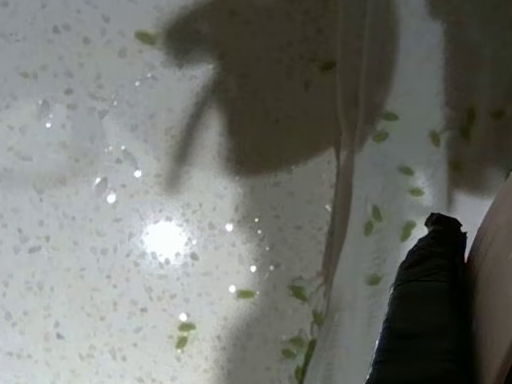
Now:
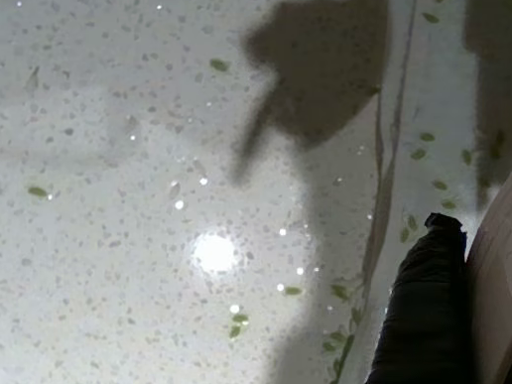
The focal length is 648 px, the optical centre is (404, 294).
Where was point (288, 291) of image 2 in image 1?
[240, 294]
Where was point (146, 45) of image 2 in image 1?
[57, 15]
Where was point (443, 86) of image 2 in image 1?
[405, 59]
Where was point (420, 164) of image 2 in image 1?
[383, 147]
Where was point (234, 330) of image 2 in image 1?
[181, 341]
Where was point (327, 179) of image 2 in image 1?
[279, 167]
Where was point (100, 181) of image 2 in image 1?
[12, 177]
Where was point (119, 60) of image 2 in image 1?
[25, 33]
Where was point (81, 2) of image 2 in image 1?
out of view
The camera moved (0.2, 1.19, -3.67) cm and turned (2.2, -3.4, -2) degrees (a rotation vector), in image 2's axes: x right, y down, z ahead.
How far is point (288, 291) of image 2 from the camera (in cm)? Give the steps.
Same point in image 1: (240, 294)
Lens distortion: small
With the camera's turn undone = (240, 294) rotated by (-2.2, 3.4, 2) degrees = (280, 314)
Shift in y = 314 − 291 = 23 px
Pixels from centre = 314 − 294 = 20 px
Depth = (focal length × move down − pixels from centre × move ahead) ÷ shift = (648 × 1.19 − 20 × (-3.67)) ÷ 23 = (771.12 − (-73.4)) ÷ 23 = 844.52 ÷ 23 = 36.7 cm
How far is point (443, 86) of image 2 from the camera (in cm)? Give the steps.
Same point in image 1: (405, 59)
Lens distortion: small
With the camera's turn undone = (405, 59) rotated by (-2.2, 3.4, 2) degrees = (451, 87)
Shift in x = 451 − 443 = 8 px, too small to triangulate
Depth by eye ≈ 35.7 cm
